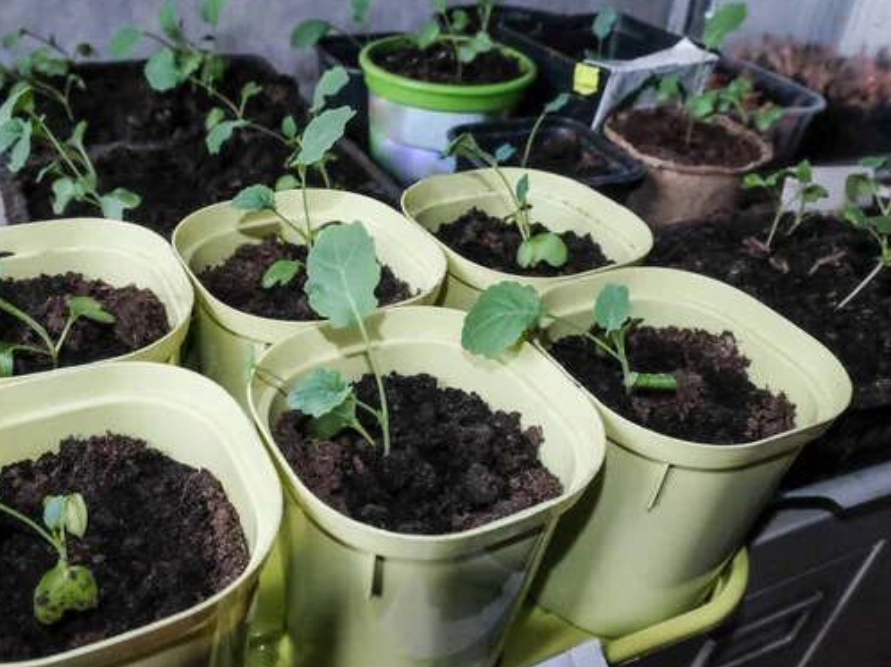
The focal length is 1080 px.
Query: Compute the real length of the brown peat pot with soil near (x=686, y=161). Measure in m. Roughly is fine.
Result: I make the brown peat pot with soil near (x=686, y=161) about 0.09 m.
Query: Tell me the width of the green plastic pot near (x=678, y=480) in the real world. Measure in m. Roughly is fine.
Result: About 0.10 m, judging by the image.
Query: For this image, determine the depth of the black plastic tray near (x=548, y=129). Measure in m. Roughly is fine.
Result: Somewhere near 0.57 m.
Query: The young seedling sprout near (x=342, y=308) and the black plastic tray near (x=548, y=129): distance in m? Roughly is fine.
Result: They're about 0.27 m apart.
